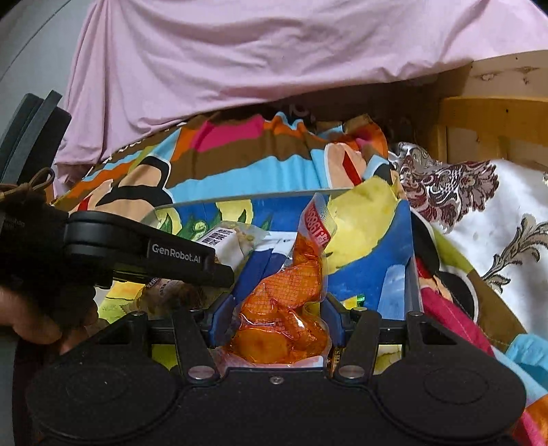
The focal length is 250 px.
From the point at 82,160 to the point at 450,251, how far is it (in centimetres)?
91.7

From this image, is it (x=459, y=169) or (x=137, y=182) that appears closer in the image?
(x=459, y=169)

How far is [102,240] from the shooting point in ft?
0.297

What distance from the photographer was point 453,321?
0.118 metres

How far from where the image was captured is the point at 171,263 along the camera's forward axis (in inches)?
5.35

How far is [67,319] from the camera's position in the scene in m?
0.099

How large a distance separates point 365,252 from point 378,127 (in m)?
0.287

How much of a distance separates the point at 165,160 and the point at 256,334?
422 millimetres

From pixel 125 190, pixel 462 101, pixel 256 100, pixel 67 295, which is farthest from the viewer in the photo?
pixel 256 100

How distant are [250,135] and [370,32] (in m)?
0.295

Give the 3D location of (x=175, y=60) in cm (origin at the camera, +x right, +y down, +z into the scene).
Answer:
(-26.5, -45.8, 51.1)

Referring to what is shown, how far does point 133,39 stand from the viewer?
1.834 ft

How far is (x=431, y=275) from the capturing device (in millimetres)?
179

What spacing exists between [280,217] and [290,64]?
12.50 inches

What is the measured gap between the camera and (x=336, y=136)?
43.6 cm

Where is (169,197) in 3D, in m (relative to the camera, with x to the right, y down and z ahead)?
(-0.179, -0.065, 0.399)

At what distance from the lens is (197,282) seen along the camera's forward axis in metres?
0.161

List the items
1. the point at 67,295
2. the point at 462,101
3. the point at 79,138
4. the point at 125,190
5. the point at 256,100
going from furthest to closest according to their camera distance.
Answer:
1. the point at 79,138
2. the point at 256,100
3. the point at 125,190
4. the point at 462,101
5. the point at 67,295

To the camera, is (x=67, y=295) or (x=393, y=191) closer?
(x=67, y=295)

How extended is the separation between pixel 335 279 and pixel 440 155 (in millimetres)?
396

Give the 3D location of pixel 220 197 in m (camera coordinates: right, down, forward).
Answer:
(-0.076, -0.052, 0.334)

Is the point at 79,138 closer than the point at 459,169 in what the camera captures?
No

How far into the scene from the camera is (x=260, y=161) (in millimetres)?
370
